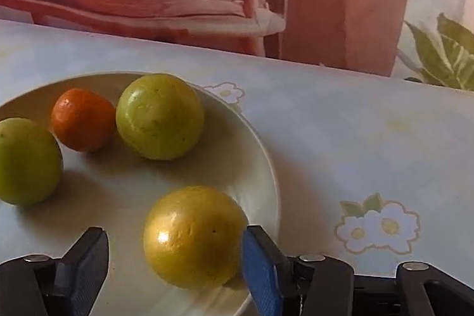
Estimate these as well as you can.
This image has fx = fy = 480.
Prompt: If we want the small orange located at x=82, y=116 and the yellow fruit located at x=194, y=227 less likely to touch, which way should the small orange located at x=82, y=116 be nudged sideways in the picture, left or right?
Response: left

Prompt: Is the yellow-green fruit located at x=159, y=113's pixel x-coordinate greater than half the image width?
Response: no

Prompt: If the gripper were lined up over the yellow fruit located at x=194, y=227 but meant to reach the small orange located at x=82, y=116, which way should it shift in the image, right or left?
Response: left

